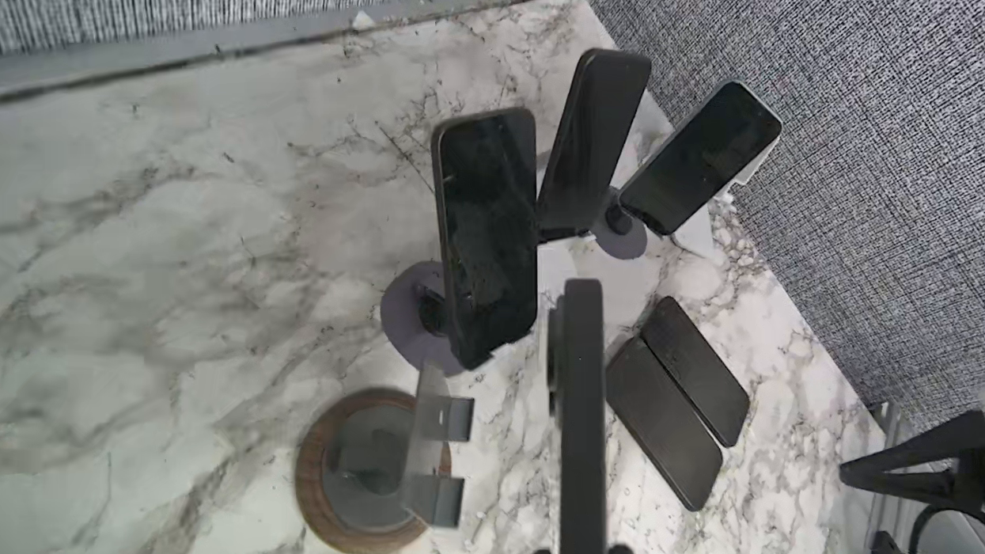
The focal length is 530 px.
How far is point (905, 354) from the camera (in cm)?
74.0
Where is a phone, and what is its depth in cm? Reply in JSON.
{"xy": [720, 140], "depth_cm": 45.6}
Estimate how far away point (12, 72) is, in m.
0.310
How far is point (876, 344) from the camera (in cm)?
75.5
